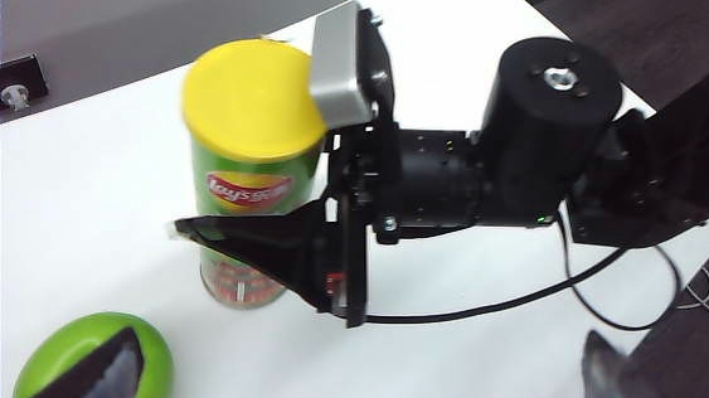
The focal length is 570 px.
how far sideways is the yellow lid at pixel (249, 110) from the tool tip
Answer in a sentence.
The side offset from the fingertips to the yellow lid at pixel (249, 110) works out to 6.9 cm to the left.
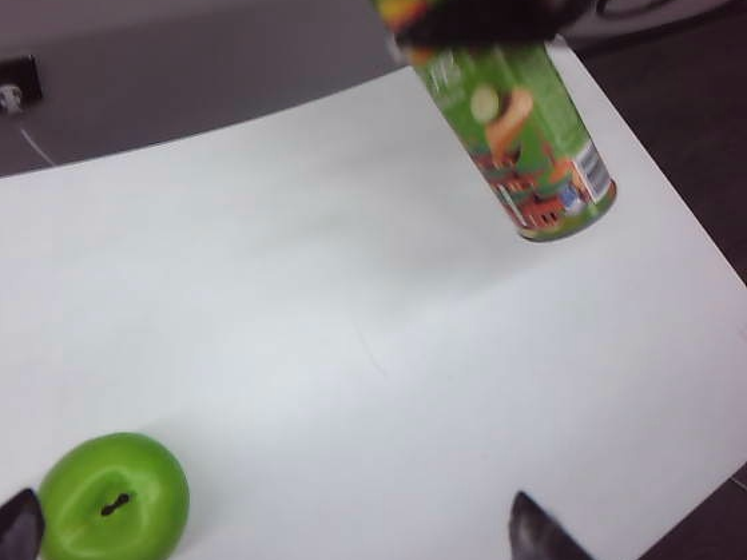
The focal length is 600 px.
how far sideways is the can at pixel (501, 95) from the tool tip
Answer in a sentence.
The side offset from the fingertips to the can at pixel (501, 95) works out to 10.2 cm to the right.
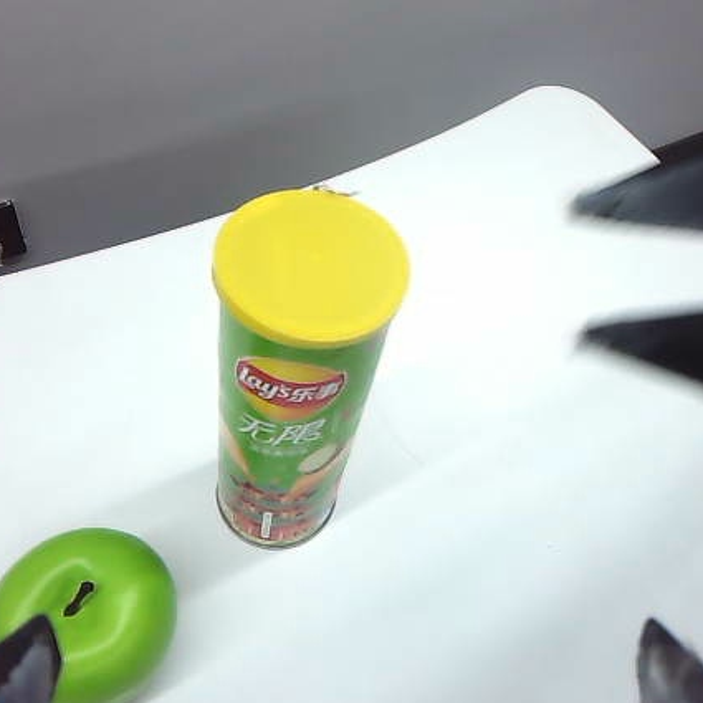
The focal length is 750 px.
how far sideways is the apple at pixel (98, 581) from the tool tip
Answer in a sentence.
The side offset from the fingertips to the apple at pixel (98, 581) works out to 13.0 cm to the left.
